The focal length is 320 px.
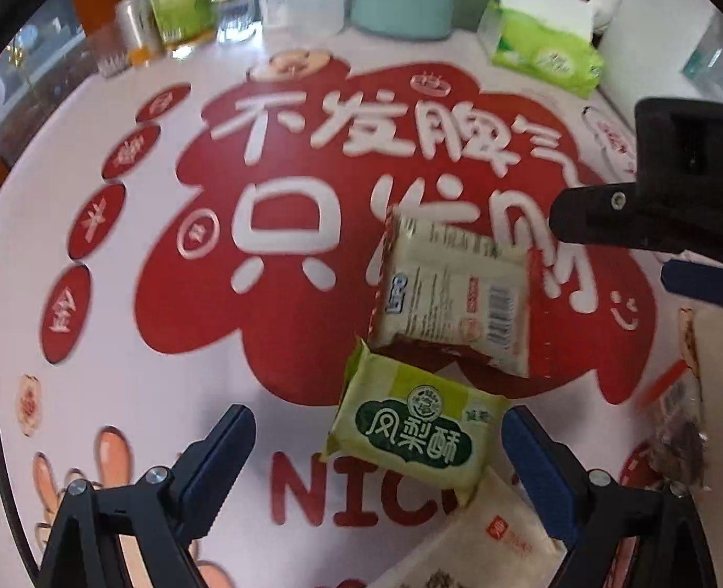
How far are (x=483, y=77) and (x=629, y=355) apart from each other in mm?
269

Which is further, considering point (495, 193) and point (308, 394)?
point (495, 193)

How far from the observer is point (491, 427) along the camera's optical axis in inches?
4.27

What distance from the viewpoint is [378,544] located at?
0.10 meters

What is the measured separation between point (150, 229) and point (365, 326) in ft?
0.46

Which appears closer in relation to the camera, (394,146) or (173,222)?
(173,222)

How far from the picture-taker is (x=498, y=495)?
0.10 meters

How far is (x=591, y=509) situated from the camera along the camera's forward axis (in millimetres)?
50

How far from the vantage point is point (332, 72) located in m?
0.23

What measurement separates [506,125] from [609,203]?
18.0 cm

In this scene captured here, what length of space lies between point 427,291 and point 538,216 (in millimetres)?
102

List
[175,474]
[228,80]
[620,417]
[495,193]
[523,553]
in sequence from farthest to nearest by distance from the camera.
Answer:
[228,80], [495,193], [620,417], [523,553], [175,474]

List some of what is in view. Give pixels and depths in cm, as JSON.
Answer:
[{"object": "green pineapple-cake packet", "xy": [413, 432], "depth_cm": 10.6}, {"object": "beige cracker packet", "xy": [455, 584], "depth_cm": 8.4}]

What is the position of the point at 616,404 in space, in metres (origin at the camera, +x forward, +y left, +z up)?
(0.127, -0.139, -0.057)

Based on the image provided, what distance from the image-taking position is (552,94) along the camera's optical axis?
248mm

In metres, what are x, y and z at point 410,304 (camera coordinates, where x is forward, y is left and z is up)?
(0.129, -0.020, -0.004)

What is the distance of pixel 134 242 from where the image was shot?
155 mm

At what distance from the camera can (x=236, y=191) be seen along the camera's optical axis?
0.553 ft
